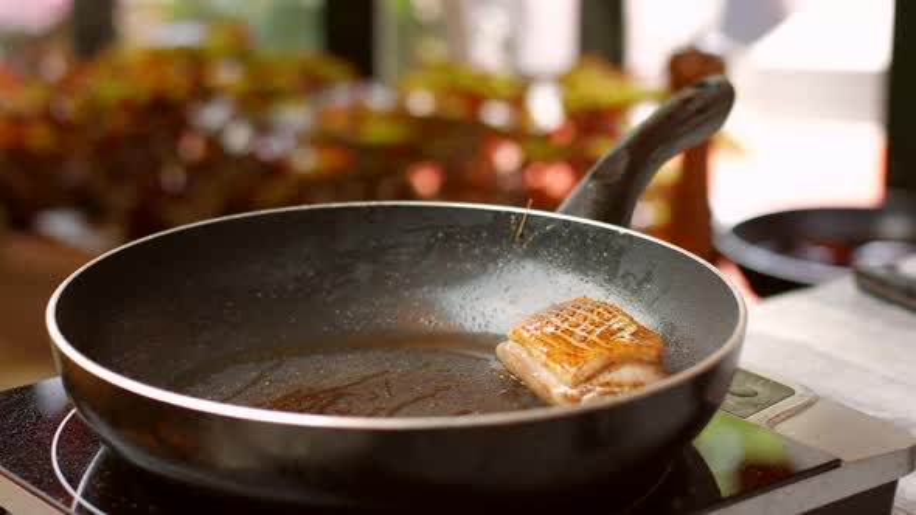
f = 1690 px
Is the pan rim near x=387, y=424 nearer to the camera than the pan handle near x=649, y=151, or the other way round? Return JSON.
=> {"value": "pan rim"}
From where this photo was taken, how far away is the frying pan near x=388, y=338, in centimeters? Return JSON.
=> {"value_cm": 82}
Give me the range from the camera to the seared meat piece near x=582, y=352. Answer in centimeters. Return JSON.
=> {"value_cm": 70}
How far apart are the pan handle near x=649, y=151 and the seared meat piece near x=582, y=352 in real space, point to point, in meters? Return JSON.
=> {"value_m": 0.15}
